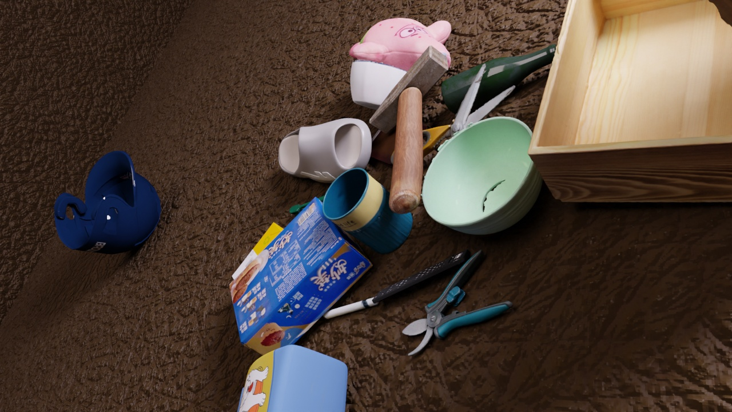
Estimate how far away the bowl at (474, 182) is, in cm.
63.0
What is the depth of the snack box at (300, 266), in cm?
79.1
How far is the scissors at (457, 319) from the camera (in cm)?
60.2
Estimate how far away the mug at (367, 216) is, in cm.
74.9
